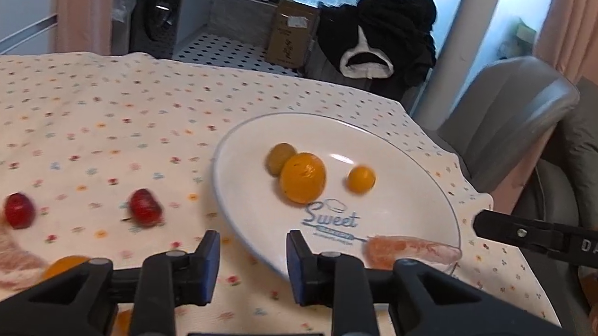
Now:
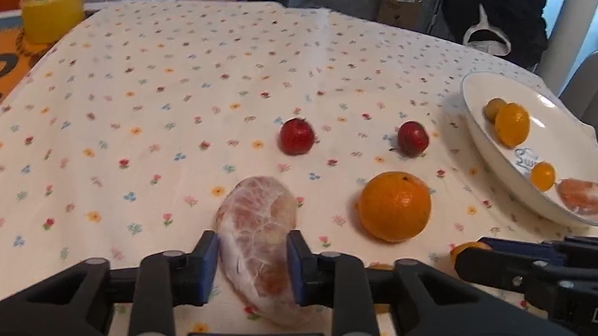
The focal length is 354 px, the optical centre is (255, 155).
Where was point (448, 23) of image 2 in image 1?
[323, 49]
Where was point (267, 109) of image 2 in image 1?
[12, 180]
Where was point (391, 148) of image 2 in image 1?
[126, 218]
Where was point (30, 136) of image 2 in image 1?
out of view
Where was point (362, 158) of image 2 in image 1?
[85, 232]
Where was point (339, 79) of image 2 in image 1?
[106, 137]
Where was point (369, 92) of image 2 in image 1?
[128, 151]
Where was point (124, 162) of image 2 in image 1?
out of view
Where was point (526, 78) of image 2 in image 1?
[377, 105]
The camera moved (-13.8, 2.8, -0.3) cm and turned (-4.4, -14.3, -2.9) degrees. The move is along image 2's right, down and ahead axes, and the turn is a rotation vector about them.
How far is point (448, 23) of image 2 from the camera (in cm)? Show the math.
Match in image 1: (323, 49)
Lens distortion: too large to triangulate
Estimated depth ≈ 102.2 cm
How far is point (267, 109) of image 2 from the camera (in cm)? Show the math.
Match in image 1: (12, 180)
Lens distortion: too large to triangulate
Estimated depth ≈ 27.3 cm
